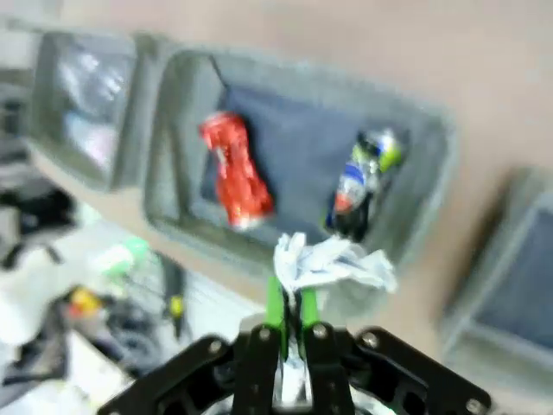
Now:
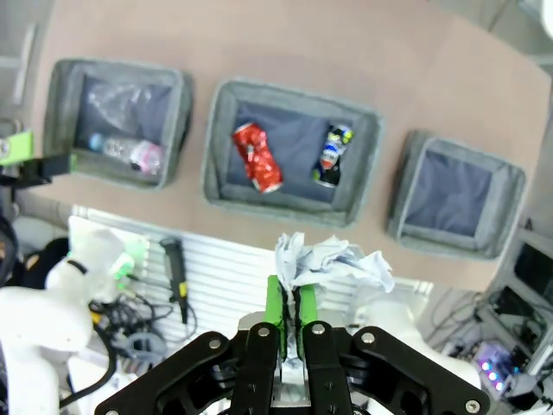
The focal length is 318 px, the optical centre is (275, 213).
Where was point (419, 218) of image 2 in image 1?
[497, 318]
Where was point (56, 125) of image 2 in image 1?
[42, 97]
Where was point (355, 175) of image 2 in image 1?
[400, 228]
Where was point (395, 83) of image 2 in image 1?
[498, 71]
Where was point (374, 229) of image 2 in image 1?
[417, 320]
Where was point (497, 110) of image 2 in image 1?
out of view
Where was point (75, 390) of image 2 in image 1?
[71, 362]
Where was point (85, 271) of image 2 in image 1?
[59, 261]
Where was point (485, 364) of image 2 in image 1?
out of view
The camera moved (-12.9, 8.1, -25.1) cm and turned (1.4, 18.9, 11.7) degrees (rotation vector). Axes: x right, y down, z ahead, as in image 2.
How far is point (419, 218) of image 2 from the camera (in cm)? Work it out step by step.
Match in image 1: (497, 318)
Lens distortion: too large to triangulate
Depth by eye ~ 62.5 cm
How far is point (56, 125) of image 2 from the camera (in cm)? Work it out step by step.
Match in image 1: (42, 97)
Lens distortion: too large to triangulate
Depth by eye ~ 52.8 cm
